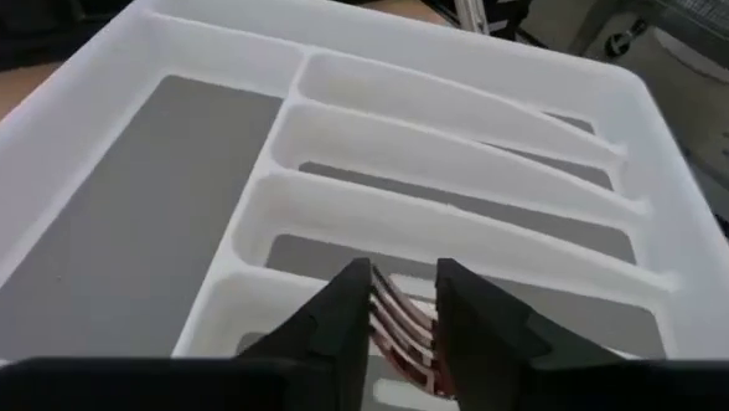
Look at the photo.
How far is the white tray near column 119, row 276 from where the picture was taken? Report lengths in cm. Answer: Roughly 20.5 centimeters.
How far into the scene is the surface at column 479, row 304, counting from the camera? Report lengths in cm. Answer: Roughly 7.7 centimeters.
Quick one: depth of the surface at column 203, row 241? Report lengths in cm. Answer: Roughly 22.4 centimeters.
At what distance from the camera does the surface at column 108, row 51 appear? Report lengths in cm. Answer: Roughly 25.4 centimeters.
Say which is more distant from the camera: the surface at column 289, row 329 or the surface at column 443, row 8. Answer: The surface at column 443, row 8.
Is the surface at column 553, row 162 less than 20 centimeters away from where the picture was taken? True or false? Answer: False.
